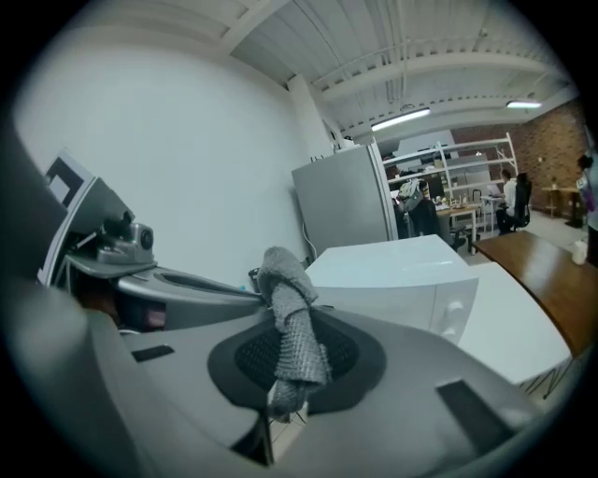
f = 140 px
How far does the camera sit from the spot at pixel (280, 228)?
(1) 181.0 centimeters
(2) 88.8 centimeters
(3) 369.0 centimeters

2

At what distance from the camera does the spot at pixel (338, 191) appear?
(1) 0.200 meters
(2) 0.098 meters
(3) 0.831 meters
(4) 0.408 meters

3

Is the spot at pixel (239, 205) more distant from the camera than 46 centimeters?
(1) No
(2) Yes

2

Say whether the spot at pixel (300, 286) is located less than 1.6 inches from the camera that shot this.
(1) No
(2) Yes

1

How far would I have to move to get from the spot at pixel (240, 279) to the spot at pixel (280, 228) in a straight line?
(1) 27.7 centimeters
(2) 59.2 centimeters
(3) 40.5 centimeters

3

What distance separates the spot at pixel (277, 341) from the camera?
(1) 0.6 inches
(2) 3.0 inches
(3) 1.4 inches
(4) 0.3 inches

2

